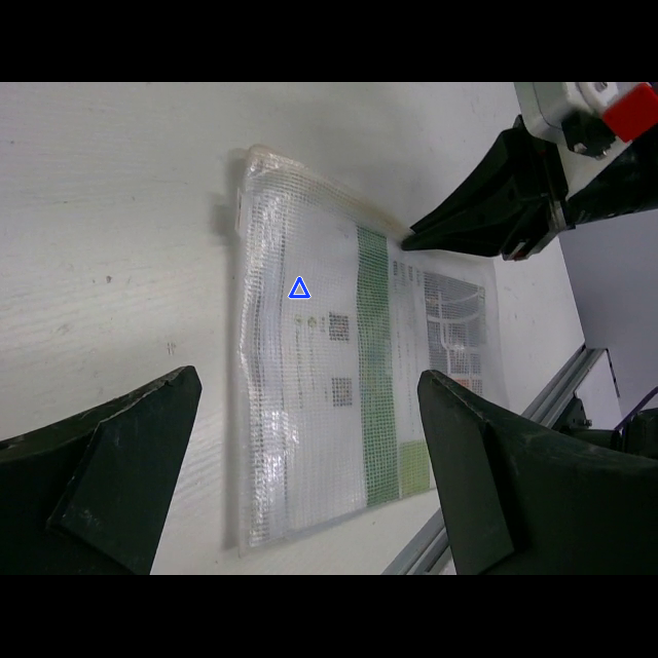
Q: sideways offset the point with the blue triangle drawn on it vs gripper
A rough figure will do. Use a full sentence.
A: The lateral offset of the point with the blue triangle drawn on it from the gripper fingertips is 1cm to the left.
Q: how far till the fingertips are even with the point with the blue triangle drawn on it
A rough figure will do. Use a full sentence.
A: The approach-axis offset between the TCP and the point with the blue triangle drawn on it is 11cm.
